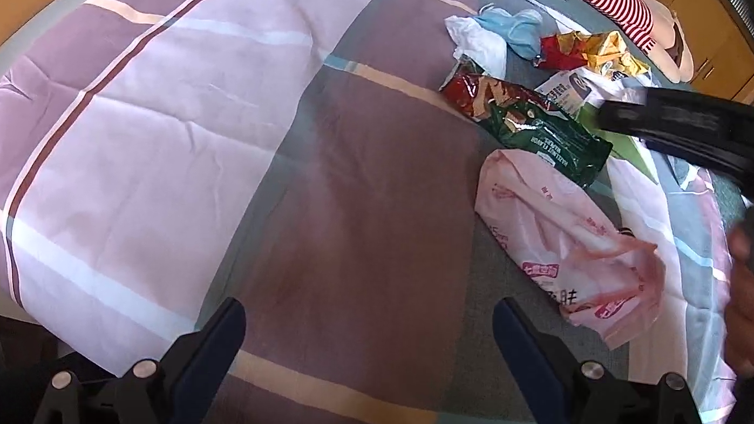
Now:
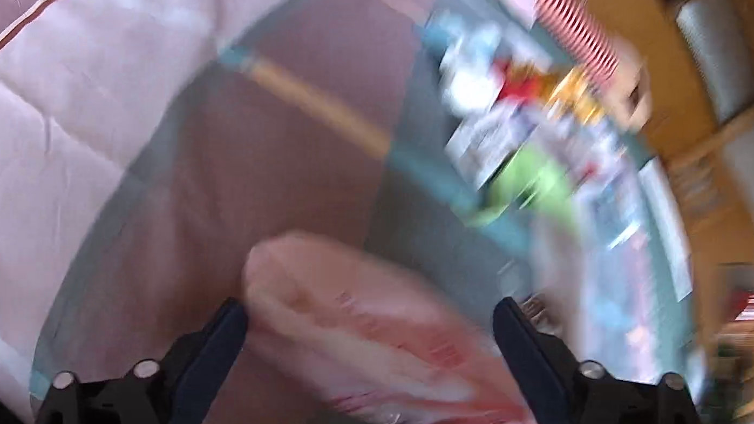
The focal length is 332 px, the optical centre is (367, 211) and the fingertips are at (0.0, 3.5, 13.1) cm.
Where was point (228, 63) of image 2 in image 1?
[335, 65]
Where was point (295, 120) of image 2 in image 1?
[402, 101]
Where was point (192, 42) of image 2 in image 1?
[298, 54]
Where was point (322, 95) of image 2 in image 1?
[418, 80]
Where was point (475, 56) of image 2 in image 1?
[527, 33]
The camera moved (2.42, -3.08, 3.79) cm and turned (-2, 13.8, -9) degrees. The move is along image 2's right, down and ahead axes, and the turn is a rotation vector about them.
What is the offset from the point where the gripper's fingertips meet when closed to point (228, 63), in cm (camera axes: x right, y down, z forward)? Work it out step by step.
In image 1: (335, 65)
Lens distortion: too large to triangulate
Estimated depth ≈ 17.0 cm
Right of the camera ≈ -8.2 cm
Down from the camera ≈ -8.8 cm
From the fingertips = (right, down, depth) − fingertips = (-8.2, -8.8, 17.0) − (0.0, 3.5, 13.1) = (-8.2, -12.3, 3.9) cm
Between the fingers? no
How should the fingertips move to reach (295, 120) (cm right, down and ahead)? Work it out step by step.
In image 1: (402, 101)
Lens distortion: too large to triangulate
Estimated depth ≈ 18.0 cm
Right of the camera ≈ -4.1 cm
Down from the camera ≈ -5.1 cm
From the fingertips = (right, down, depth) − fingertips = (-4.1, -5.1, 18.0) − (0.0, 3.5, 13.1) = (-4.1, -8.6, 4.9) cm
Between the fingers? no
